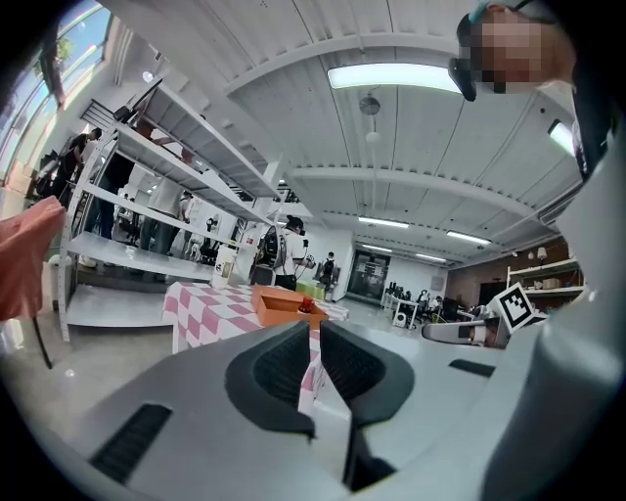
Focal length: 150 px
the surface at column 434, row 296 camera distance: 4.24 meters
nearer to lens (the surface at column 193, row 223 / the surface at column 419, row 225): the surface at column 419, row 225
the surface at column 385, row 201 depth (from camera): 3.15 meters
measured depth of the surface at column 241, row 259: 2.13 meters
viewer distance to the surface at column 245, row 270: 2.17 meters
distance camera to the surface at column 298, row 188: 3.28 meters
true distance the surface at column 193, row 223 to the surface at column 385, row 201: 5.97 meters
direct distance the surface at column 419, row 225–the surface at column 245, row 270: 4.45 meters
